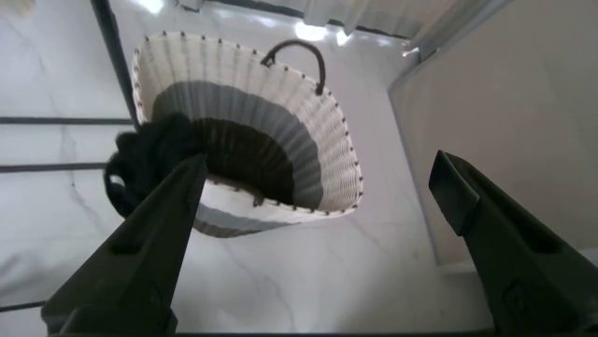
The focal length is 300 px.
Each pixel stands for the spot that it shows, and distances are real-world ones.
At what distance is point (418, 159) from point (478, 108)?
298 mm

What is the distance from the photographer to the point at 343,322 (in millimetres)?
963

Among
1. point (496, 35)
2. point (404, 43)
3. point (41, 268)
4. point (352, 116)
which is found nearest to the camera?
point (41, 268)

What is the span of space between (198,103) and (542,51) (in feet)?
3.230

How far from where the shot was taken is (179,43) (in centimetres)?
62.5

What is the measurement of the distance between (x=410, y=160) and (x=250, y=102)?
2.547 feet

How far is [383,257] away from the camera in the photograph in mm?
1087

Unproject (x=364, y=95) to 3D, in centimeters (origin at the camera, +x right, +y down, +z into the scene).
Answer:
(30.1, -31.8, 132.7)

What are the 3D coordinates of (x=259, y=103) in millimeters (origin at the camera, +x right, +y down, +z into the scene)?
(-95, -167, 790)

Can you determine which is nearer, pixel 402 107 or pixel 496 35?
pixel 496 35

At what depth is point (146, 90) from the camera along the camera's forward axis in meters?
0.589

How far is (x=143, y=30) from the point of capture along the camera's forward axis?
1073 mm

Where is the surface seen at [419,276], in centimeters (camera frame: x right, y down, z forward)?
(45.4, 40.0, 111.2)

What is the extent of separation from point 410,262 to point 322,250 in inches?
14.09

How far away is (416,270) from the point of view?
43.95 inches

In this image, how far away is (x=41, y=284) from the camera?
74.4 cm

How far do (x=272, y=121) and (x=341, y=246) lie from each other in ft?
1.637

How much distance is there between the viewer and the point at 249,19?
1.248m

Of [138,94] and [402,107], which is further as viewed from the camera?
[402,107]

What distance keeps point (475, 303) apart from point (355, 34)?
49.18 inches

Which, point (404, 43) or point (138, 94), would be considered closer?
point (138, 94)

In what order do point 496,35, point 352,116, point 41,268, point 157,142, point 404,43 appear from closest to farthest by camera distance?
1. point 157,142
2. point 41,268
3. point 496,35
4. point 352,116
5. point 404,43

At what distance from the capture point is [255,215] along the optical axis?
0.622 metres
